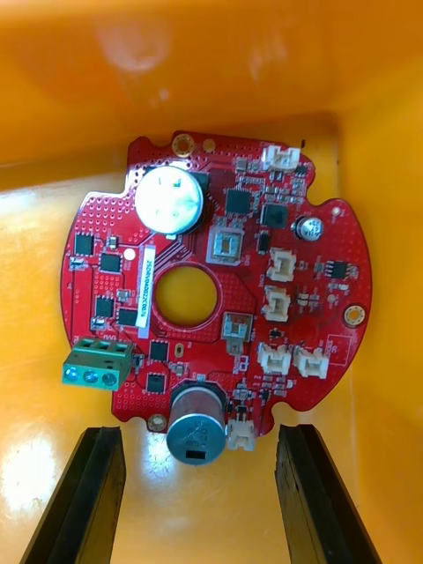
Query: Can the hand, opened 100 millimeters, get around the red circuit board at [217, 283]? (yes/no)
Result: Yes.
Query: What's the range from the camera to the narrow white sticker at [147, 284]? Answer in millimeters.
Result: Approx. 101 millimeters.
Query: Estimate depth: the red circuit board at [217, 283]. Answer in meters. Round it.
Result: Approx. 0.10 meters.
